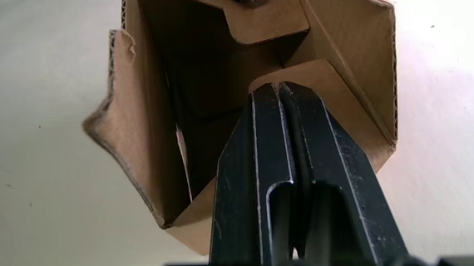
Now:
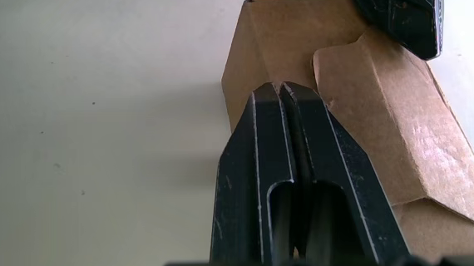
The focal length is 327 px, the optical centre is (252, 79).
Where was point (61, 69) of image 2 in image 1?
[27, 109]
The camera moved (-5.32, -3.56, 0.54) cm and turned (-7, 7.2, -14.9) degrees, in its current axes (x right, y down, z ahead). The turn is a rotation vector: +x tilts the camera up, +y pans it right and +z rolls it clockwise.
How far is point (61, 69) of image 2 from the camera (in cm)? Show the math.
In image 1: (27, 109)
Lens distortion: small
With the camera's turn undone = (27, 109) rotated by (7, -7.2, 14.9) degrees = (-36, -1)
Shift in x = -36 - 61 = -97 px
Pixels from centre = -36 - 252 = -288 px
Depth = (focal length * move right - pixels from centre * move ahead) / shift = (327 * (-5.32) - (-288) * 0.54) / (-97) = (-1739.64 - (-155.52)) / (-97) = -1584.12 / (-97) = 16.3 cm
